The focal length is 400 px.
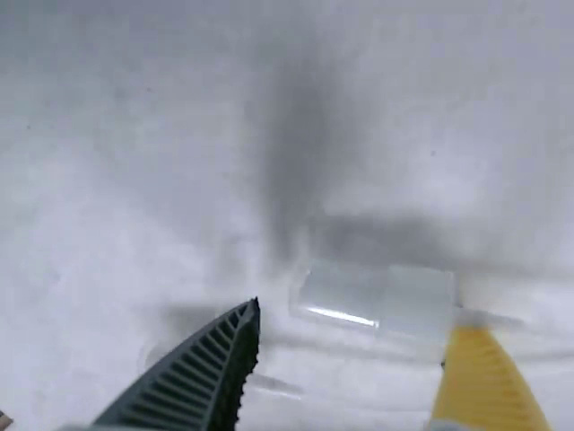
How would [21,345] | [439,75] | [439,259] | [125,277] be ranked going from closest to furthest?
[439,75], [439,259], [125,277], [21,345]

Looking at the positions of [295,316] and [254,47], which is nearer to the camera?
[254,47]

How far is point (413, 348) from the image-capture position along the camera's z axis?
13.5cm

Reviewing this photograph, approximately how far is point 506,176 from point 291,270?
0.219 ft

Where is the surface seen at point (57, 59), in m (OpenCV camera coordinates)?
(-0.063, -0.043, 0.112)

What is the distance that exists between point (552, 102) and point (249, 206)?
8.0 centimetres

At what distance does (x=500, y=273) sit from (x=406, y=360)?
0.045m

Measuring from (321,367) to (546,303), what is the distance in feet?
0.253

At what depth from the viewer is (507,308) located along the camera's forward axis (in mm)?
120

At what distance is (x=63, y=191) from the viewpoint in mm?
136

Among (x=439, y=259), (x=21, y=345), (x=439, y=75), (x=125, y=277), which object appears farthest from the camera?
(x=21, y=345)

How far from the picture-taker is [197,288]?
14.4cm

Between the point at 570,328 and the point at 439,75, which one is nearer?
the point at 439,75

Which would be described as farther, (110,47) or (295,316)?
(295,316)

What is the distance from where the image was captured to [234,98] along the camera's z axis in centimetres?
10.6

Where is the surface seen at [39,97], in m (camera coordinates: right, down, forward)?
(-0.073, -0.035, 0.120)

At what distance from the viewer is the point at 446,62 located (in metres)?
0.091

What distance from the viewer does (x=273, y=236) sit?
0.126 meters

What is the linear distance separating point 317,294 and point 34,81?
4.19 inches

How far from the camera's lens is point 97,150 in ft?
0.407

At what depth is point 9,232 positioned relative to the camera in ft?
0.498

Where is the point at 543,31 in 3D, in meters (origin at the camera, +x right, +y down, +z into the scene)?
(0.053, -0.038, 0.084)

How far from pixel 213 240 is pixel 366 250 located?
0.049 meters
